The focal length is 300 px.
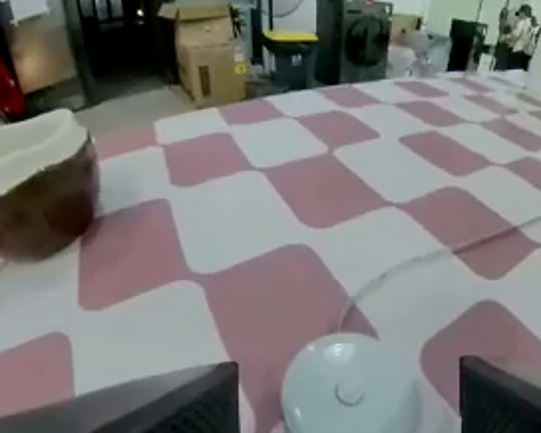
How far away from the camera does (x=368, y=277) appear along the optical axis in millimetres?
151

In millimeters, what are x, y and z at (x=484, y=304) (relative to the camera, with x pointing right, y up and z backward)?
(108, -48, -126)

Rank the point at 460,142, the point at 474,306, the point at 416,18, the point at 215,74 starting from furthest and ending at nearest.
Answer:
the point at 416,18 → the point at 215,74 → the point at 460,142 → the point at 474,306

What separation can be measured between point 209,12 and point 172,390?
112.07 inches

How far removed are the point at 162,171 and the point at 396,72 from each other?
3.458m

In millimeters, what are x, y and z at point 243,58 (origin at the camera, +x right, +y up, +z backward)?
(-259, 1264, -2316)

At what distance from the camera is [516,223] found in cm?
16.6

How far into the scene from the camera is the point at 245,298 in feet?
0.493

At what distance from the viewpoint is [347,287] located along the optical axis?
0.148m

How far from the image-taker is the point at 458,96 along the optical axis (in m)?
0.377

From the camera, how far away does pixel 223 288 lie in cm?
15.6

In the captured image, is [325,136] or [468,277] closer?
[468,277]

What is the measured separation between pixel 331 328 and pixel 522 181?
0.725 ft

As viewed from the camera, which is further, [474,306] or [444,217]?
[444,217]

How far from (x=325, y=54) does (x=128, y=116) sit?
182.3 cm

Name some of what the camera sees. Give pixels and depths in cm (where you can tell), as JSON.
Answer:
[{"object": "round white tape measure", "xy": [347, 400]}, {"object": "thin tape", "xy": [444, 249], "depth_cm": 15.8}]

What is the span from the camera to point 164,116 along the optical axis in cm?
233.7

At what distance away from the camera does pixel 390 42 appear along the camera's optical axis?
119.88 inches
